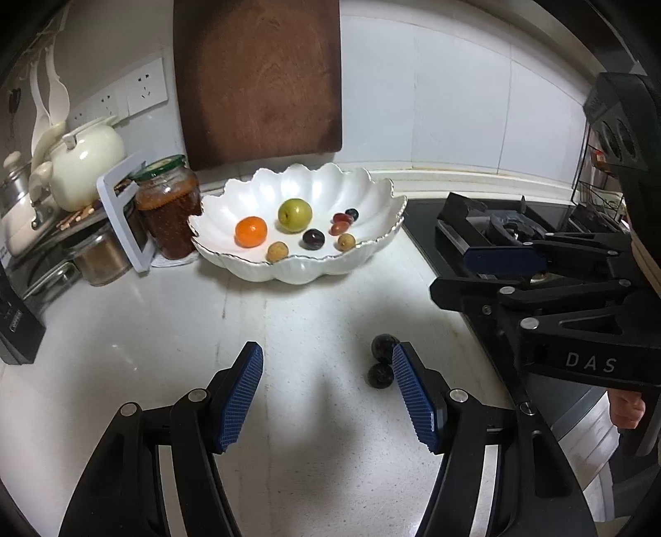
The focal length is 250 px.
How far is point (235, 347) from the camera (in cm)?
23.2
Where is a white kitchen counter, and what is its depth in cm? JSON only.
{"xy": [174, 331], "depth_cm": 24.7}
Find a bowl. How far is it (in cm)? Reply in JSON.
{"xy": [289, 268], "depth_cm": 22.5}
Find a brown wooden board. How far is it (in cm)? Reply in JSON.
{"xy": [256, 78], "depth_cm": 29.1}
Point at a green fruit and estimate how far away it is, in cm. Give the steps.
Location: (294, 215)
Edge pixels: (277, 215), (312, 217)
Size in pixels = sqrt((312 - 277)**2 + (217 - 215)**2) = 35 px
True size ~ 4.9 cm
Distance = focal length * true size / size in pixels = 250 * 4.9 / 35 = 35.0 cm
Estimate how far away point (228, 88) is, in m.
0.292
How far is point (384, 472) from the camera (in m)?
0.143
